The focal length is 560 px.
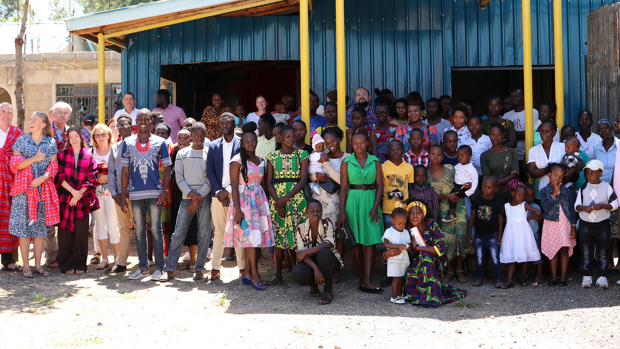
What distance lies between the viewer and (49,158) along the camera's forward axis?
6.47m

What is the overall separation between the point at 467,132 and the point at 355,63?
2678mm

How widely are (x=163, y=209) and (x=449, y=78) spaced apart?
4.75 m

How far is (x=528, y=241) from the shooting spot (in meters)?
5.87

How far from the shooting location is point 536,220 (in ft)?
19.8

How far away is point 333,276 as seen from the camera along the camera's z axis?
552 centimetres

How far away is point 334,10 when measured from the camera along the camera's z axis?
8.81 metres

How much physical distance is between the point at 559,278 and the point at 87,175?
543 cm

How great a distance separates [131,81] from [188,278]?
13.8 feet

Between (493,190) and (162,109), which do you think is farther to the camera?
(162,109)

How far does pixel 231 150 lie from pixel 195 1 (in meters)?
2.62

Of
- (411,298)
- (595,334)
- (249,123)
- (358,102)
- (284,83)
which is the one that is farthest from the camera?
(284,83)

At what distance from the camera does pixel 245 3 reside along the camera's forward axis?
25.8 ft

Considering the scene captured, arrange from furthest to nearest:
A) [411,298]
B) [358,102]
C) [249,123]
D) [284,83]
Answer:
[284,83] → [358,102] → [249,123] → [411,298]

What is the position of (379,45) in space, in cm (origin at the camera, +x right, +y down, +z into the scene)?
(109, -201, 874)

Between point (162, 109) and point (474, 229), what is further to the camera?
point (162, 109)

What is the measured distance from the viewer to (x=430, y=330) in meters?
4.48

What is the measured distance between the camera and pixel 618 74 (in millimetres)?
7105

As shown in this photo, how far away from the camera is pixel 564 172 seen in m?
5.93

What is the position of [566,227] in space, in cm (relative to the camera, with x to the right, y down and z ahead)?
(269, 55, 587)

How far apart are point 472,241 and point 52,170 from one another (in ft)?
15.7

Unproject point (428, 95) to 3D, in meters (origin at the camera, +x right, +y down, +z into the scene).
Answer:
(1.84, -1.22, 8.67)

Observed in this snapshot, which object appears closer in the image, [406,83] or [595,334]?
[595,334]
